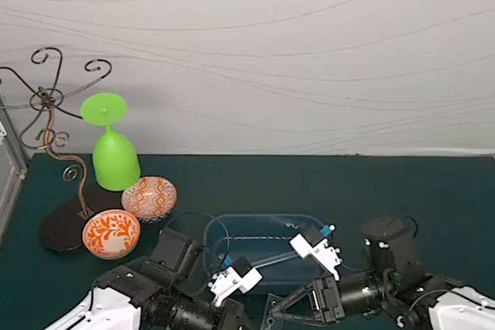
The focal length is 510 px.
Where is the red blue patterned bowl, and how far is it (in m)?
(153, 199), 1.145 m
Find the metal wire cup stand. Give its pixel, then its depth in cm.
(62, 227), 107.4 cm
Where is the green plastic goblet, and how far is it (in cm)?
(114, 165), 90.9 cm
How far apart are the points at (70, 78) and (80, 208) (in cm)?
29.9
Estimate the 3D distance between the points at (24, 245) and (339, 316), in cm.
70.9
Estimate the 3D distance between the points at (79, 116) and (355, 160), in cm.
68.8
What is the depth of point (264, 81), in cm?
112.2
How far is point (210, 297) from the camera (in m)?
0.749
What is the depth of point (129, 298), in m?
0.597
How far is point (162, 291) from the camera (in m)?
0.632
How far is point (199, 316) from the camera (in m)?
0.698
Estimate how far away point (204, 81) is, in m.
1.109
